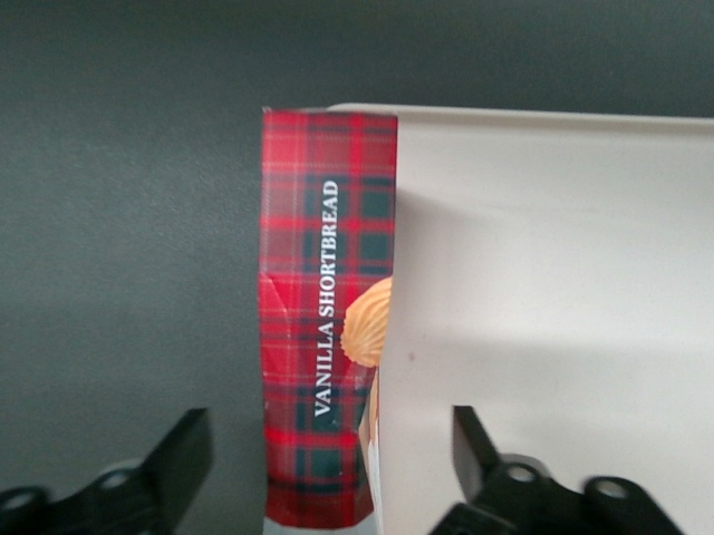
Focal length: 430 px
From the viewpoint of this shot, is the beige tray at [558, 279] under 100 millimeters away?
No
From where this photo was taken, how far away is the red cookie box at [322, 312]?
127 millimeters
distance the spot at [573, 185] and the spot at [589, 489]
171 millimeters
